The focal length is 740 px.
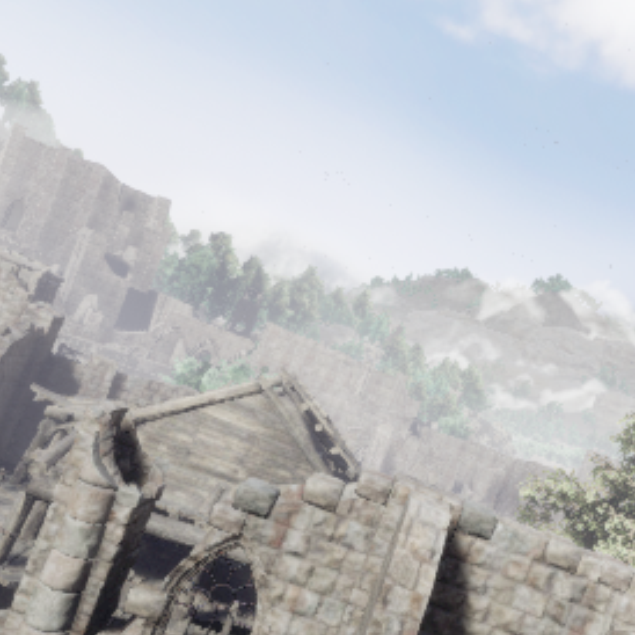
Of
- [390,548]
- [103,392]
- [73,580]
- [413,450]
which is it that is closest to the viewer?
[390,548]

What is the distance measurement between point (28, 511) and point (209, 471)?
4.69m

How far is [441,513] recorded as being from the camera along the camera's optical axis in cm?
1152

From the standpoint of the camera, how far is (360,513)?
1298 cm

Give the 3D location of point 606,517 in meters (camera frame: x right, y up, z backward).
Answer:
(9.03, -6.34, -21.45)

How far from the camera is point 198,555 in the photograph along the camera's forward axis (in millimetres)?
13201

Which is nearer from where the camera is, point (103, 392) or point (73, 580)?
point (73, 580)

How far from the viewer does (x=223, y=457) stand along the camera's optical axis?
862 inches

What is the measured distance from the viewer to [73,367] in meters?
39.2

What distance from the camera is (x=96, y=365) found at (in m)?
39.0

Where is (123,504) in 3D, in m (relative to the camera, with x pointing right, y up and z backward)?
(-3.20, -3.30, -13.13)

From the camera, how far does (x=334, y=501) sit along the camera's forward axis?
42.6ft

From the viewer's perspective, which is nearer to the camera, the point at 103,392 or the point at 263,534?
the point at 263,534

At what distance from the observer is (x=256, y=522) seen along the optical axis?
43.1 ft

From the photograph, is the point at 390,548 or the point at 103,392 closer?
the point at 390,548

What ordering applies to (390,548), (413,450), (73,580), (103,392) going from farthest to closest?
(413,450)
(103,392)
(73,580)
(390,548)

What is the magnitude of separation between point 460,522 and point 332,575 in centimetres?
247

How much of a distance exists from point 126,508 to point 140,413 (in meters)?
8.95

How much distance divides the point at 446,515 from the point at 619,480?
10.5 metres

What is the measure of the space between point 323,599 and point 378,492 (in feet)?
7.09

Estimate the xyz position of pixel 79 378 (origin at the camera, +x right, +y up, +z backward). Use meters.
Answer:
(-11.37, -3.45, -39.26)

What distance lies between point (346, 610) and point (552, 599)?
3745 mm

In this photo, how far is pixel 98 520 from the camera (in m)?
13.0
